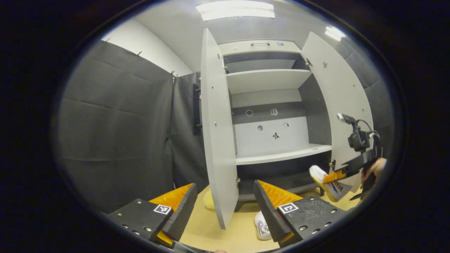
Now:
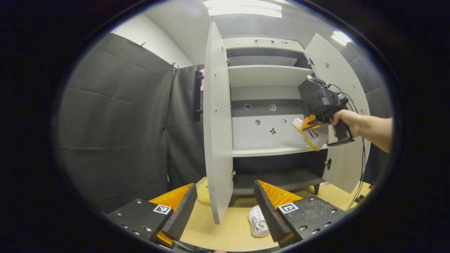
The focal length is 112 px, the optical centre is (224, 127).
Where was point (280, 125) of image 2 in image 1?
[283, 129]
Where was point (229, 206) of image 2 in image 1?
[235, 211]
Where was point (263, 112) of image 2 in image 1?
[265, 117]
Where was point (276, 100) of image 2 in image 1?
[277, 104]
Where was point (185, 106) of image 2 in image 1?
[187, 115]
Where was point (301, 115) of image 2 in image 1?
[303, 118]
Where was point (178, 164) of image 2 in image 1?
[184, 172]
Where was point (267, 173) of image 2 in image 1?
[271, 178]
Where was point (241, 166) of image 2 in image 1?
[246, 172]
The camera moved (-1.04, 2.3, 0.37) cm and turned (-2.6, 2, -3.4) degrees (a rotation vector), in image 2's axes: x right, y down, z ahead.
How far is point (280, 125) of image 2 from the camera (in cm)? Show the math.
Same point in image 1: (283, 129)
Lens distortion: too large to triangulate
Depth ≈ 66.8 cm
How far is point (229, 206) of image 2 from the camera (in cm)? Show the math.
Same point in image 1: (235, 211)
Lens distortion: too large to triangulate
Depth ≈ 44.2 cm
